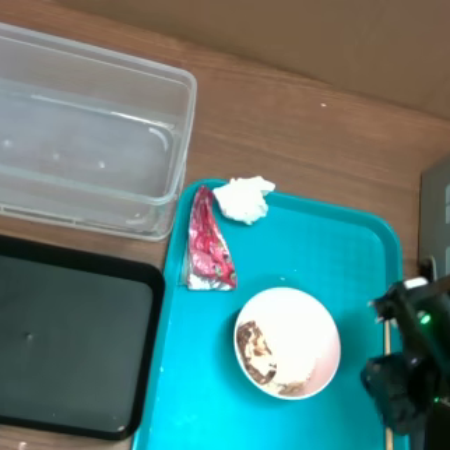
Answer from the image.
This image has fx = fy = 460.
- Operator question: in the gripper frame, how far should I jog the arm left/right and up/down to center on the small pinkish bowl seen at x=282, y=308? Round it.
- right by 8 cm, down by 21 cm
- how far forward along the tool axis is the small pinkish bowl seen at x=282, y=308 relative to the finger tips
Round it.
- 37 cm
